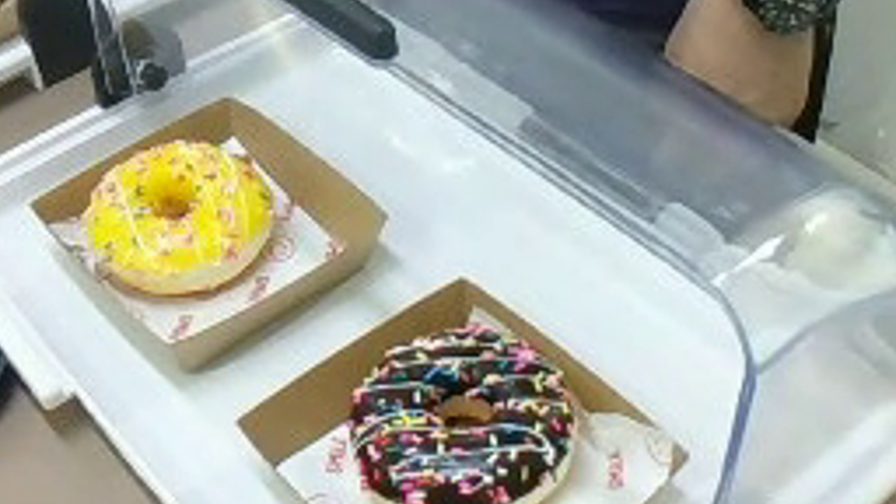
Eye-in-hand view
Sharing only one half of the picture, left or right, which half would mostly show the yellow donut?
Left
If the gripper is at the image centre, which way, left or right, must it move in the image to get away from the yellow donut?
Right
